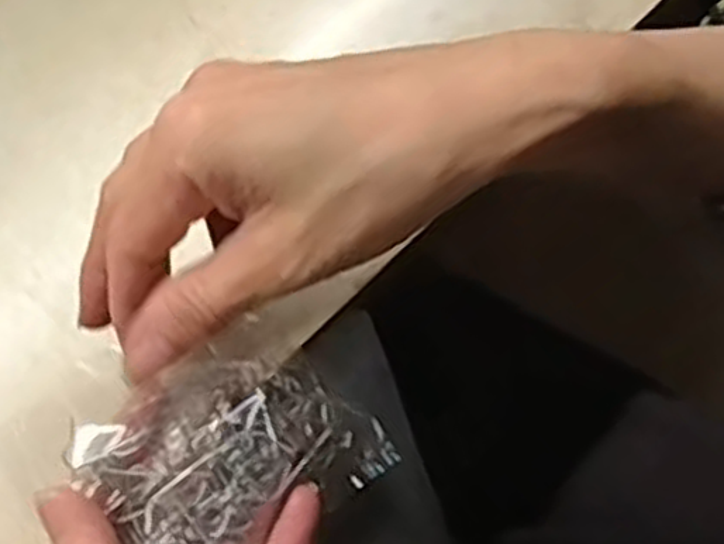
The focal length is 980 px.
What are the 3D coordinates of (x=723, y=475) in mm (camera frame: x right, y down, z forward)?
(178, 99, 527)

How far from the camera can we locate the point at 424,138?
0.244 m

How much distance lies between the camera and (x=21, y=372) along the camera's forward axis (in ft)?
1.153

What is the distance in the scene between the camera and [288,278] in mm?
256

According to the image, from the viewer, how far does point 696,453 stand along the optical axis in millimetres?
533

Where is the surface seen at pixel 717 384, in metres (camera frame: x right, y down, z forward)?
(0.387, 0.118, 1.152)

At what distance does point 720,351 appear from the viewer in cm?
113.9

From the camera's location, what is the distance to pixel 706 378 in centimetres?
115.5

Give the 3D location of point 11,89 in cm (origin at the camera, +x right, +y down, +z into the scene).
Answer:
(-14.5, -7.5, 39.1)

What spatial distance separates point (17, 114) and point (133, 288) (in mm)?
152

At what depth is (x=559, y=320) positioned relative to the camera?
1183 millimetres

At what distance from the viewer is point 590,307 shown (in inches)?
46.61

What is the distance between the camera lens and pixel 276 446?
0.967 feet
